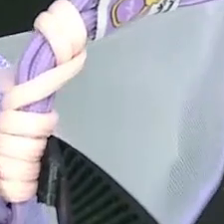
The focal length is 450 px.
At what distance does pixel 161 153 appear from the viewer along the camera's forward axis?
28.2 centimetres

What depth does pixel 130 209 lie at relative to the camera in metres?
0.101

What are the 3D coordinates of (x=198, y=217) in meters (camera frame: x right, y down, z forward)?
(0.056, 0.069, 0.310)

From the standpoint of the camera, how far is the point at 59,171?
110mm

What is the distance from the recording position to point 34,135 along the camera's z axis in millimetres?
112

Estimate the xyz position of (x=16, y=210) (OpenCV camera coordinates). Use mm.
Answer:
(-24, 25, 114)

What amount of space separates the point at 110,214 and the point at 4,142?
0.032 metres

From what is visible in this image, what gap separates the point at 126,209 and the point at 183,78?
20.9 cm

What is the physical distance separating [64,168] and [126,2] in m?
0.047

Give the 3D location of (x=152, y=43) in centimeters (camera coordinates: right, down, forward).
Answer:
(2.5, -4.3, 28.8)

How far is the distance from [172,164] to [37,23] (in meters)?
0.190

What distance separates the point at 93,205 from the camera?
0.102 m

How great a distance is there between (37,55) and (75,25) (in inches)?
0.49

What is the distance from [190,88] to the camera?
1.000 feet

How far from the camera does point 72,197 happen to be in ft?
0.341

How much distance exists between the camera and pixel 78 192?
10.5 cm

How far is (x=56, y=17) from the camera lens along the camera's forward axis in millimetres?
115

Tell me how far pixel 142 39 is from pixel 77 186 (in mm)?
190
